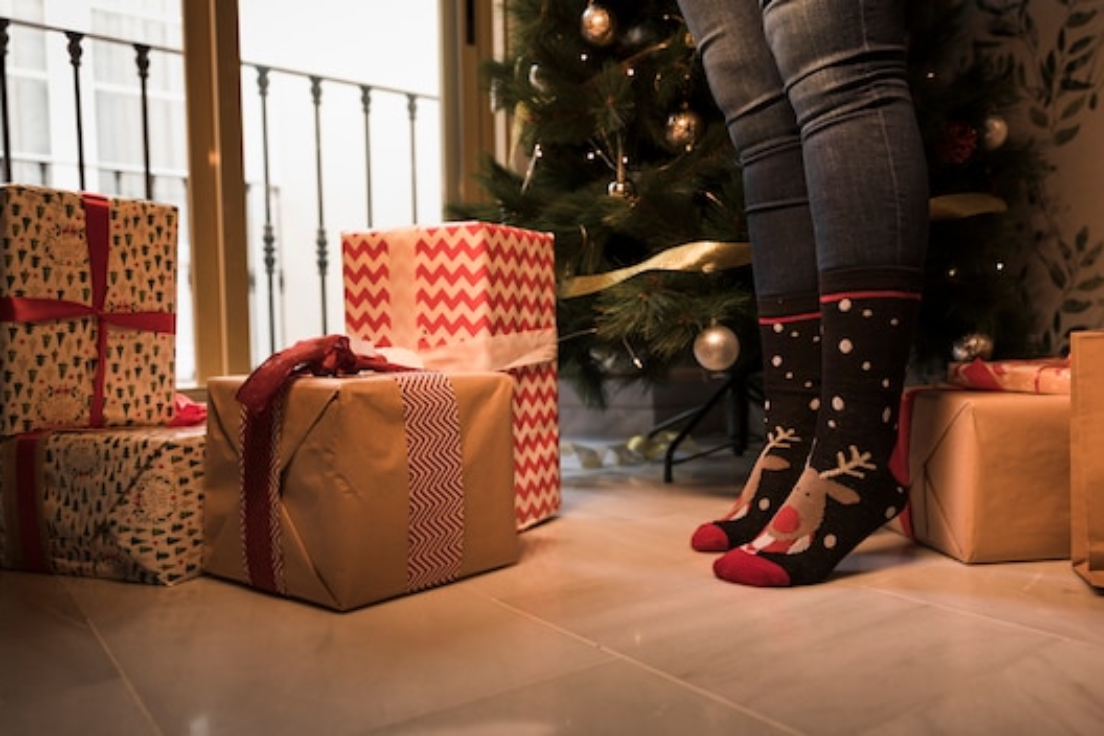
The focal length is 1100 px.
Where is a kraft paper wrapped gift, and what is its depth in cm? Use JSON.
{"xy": [366, 486], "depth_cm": 98.1}
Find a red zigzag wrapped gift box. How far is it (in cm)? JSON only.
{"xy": [471, 323], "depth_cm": 127.6}
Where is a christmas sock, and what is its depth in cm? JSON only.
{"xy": [843, 435], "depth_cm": 104.9}
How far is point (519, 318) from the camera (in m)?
1.35
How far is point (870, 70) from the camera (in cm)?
101.6
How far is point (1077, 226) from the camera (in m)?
1.73
